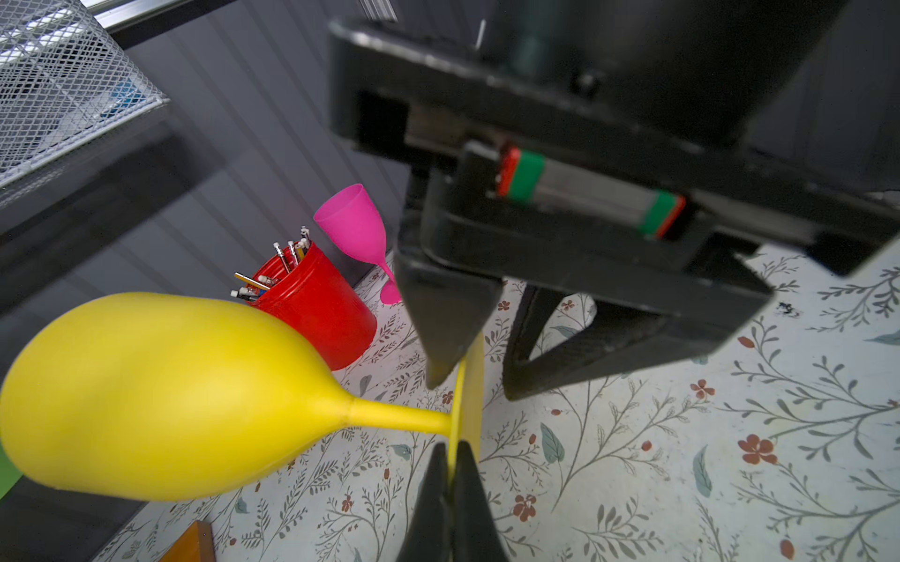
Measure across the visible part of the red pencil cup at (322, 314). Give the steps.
True span ≈ 18.4 cm
Opposite edges: (268, 260), (362, 354)
Span in the image = √((362 − 268)² + (354 − 260)²) = 133 px
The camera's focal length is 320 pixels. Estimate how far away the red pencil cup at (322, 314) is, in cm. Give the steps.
Depth = focal length × true span / span in the image = 320 × 18.4 / 133 = 44.3 cm
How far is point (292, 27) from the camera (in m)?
0.50
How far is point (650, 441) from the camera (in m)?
0.24
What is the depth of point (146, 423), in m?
0.11
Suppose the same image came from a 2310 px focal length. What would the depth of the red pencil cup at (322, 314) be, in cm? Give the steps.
Depth = focal length × true span / span in the image = 2310 × 18.4 / 133 = 319.6 cm
